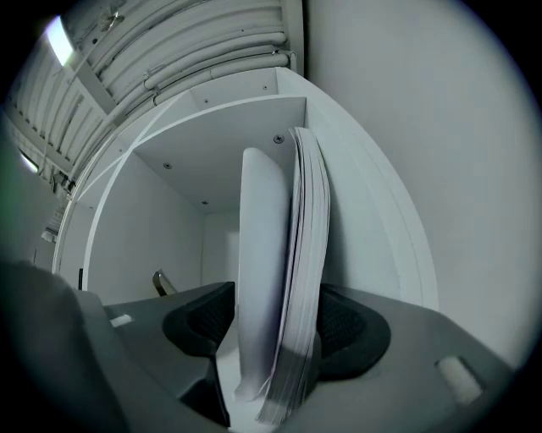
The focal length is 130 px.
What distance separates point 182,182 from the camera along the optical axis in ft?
0.704

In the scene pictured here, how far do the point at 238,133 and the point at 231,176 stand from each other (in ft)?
0.290

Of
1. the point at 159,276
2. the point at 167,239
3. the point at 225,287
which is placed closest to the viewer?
the point at 225,287

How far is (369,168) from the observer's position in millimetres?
67

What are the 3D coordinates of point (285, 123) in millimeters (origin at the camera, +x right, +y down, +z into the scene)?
(19, -124, 144)

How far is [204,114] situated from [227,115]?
2.8 centimetres

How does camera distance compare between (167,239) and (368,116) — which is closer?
(167,239)

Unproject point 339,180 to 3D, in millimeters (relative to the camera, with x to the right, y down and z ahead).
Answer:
(53, -30, 90)

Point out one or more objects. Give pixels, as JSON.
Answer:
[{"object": "thin book", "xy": [283, 279]}]

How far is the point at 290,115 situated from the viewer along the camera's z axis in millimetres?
133

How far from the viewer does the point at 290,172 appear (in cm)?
23.0

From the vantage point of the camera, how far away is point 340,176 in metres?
0.089

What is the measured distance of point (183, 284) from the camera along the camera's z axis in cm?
21.6

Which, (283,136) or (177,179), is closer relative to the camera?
(283,136)

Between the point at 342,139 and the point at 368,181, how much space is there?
0.134 ft

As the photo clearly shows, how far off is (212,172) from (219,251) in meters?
0.193

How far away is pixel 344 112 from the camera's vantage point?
96mm

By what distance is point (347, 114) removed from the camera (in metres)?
0.094
